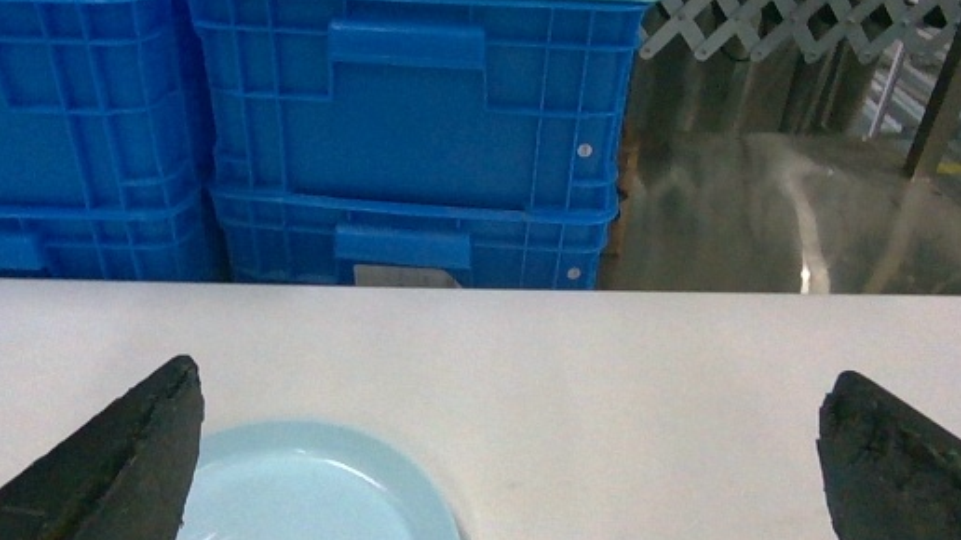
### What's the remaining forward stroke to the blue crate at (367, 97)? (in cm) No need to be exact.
I'd say 42 centimetres.

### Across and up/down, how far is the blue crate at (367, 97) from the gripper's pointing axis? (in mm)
It's 71 millimetres left and 119 millimetres down in the gripper's frame.

